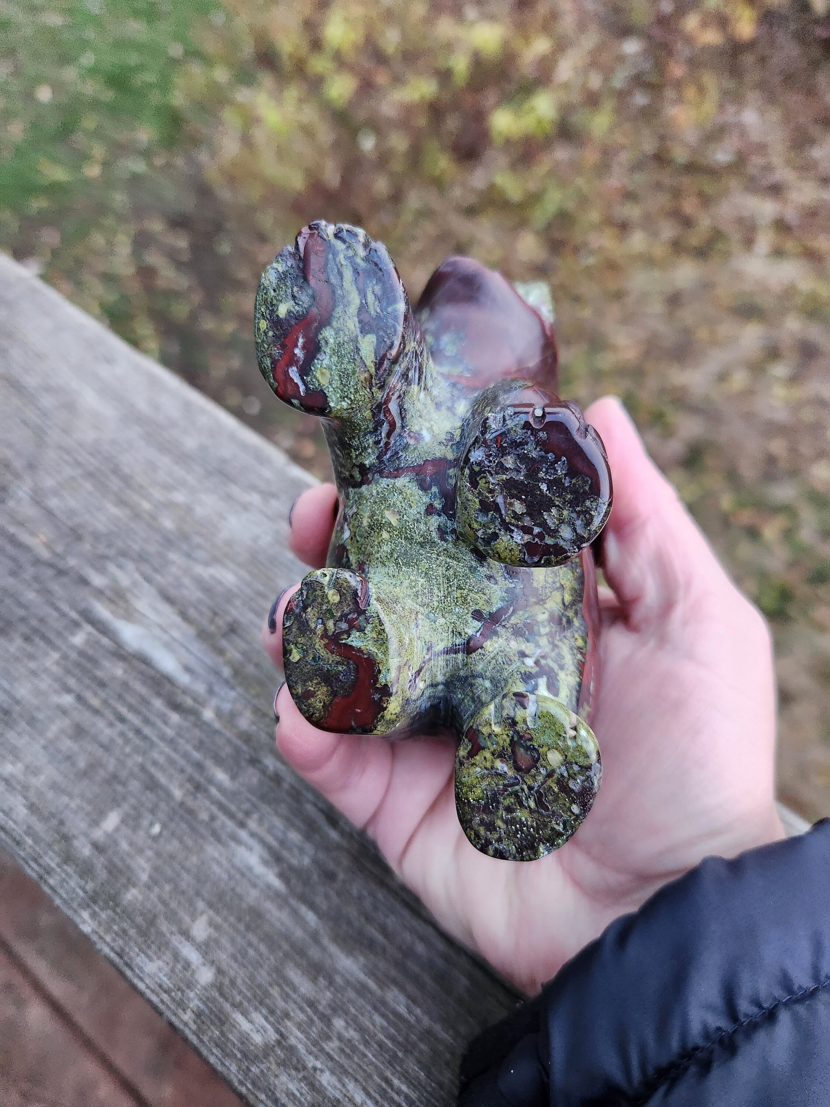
[request] Please compare the dragon blood jasper stone and the spot at pixel x=278, y=874 and say which is nearer to the camera.
[reply] Going with the dragon blood jasper stone.
[request] Please compare the spot at pixel x=470, y=690 and the spot at pixel x=129, y=848 and say which is nearer to the camera.
[reply] Going with the spot at pixel x=470, y=690.
[request] Estimate how far from the lens the spot at pixel x=195, y=930 is. Round it.
[reply] That's 25 cm.
